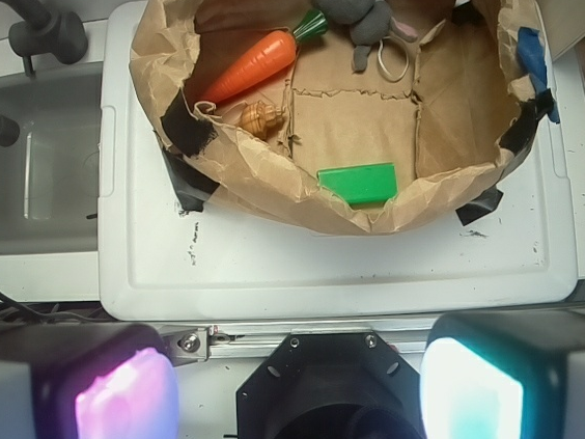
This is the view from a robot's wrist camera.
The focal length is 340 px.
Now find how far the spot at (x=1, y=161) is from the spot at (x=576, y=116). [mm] I'd say 548 millimetres.
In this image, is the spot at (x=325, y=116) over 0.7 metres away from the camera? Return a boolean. False
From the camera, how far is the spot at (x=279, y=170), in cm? 16.8 centimetres, roughly.
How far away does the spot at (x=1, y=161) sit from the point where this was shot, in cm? Roughly 31.1 centimetres from the viewpoint.
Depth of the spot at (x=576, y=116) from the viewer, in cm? The spot at (x=576, y=116) sits about 29.6 centimetres away.
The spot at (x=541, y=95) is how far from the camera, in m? Around 0.173 metres.
